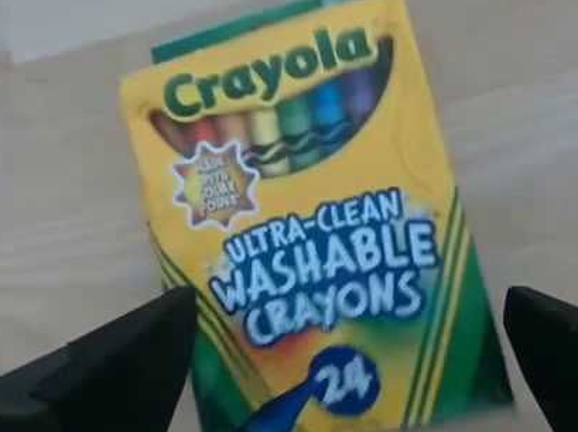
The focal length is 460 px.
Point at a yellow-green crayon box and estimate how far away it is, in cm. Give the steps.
Position in the image: (294, 213)
Endpoints: (158, 263), (457, 187)
Size in the image = √((457 − 158)² + (263 − 187)²) = 309 px
Physical size ≈ 7.1 cm
Depth = focal length × physical size ÷ size in the image = 460 × 7.1 ÷ 309 = 10.6 cm
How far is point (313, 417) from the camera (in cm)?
10.1
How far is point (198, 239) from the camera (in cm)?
10.4
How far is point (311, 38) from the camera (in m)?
0.106
